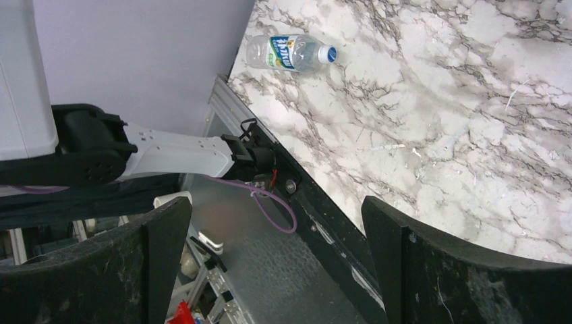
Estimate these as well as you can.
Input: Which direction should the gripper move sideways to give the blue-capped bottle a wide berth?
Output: left
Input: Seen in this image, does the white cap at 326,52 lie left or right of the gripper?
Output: right
